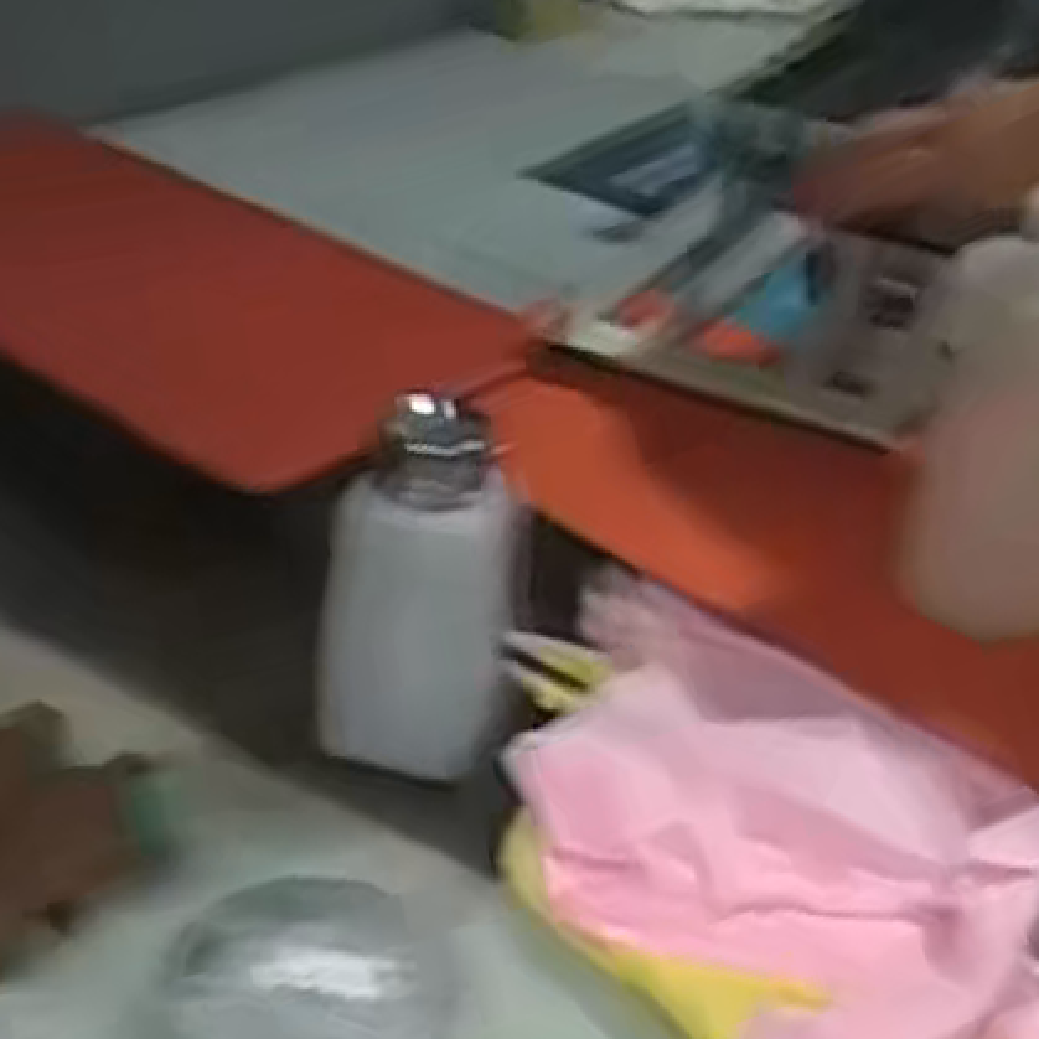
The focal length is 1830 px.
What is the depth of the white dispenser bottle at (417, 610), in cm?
61.3
